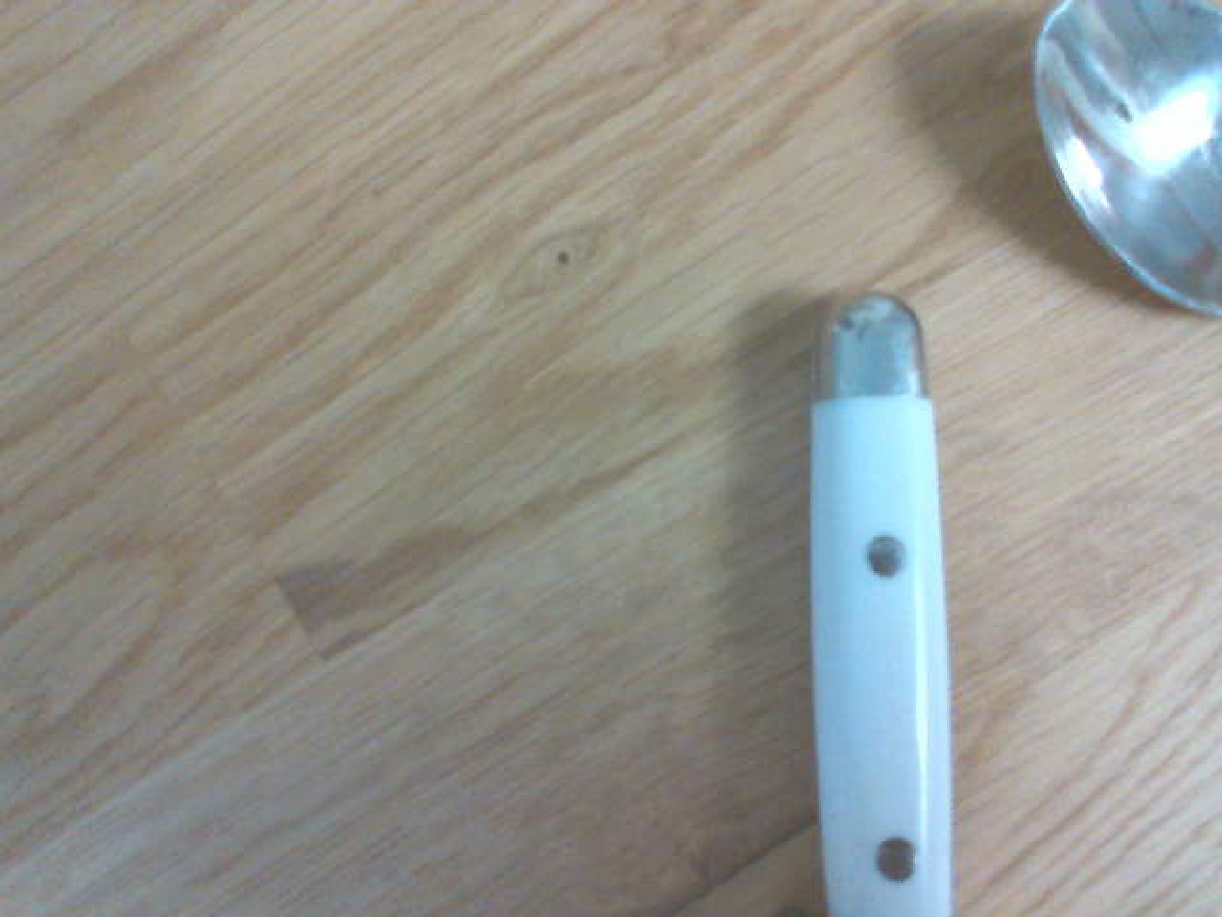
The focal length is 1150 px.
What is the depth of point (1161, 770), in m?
0.145
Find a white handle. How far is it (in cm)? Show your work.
Pixel: (881, 616)
Edge pixels: (813, 660), (945, 655)
Apparent size = √((945 − 813)² + (660 − 655)²) = 132 px
True size ≈ 1.4 cm
Distance = focal length × true size ÷ apparent size = 1150 × 1.4 ÷ 132 = 12.2 cm
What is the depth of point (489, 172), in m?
0.152
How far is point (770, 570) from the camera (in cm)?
14.7
